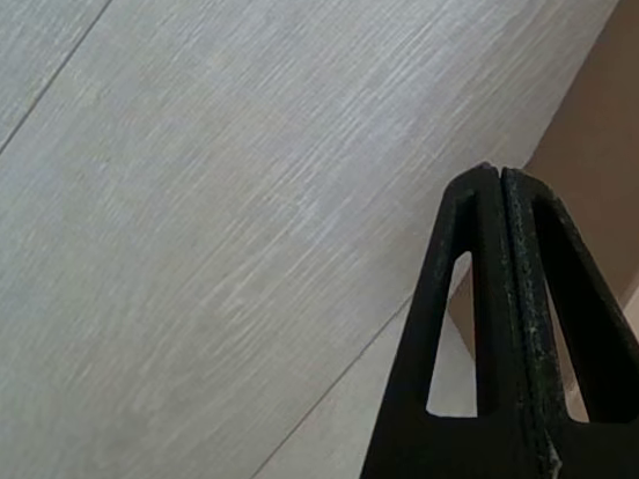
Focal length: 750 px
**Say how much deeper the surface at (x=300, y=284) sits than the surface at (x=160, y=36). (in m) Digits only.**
0.069

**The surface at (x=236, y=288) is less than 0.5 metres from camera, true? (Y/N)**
Y

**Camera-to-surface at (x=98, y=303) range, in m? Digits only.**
0.378

